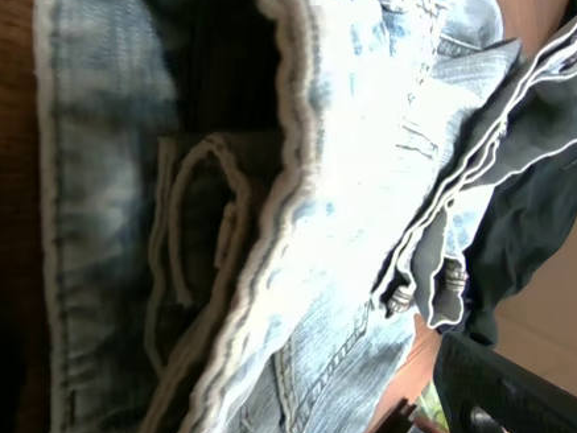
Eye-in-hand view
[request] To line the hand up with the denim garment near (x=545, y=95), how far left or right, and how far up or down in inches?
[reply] 7.6 inches to the right and 0.6 inches up.
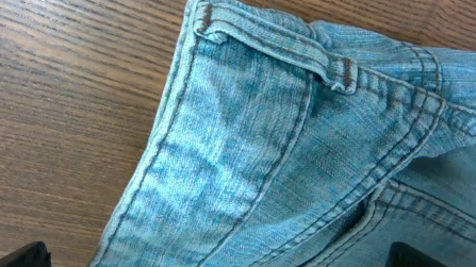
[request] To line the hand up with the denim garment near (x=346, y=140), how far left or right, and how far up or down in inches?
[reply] 1.8 inches to the right and 0.6 inches up.
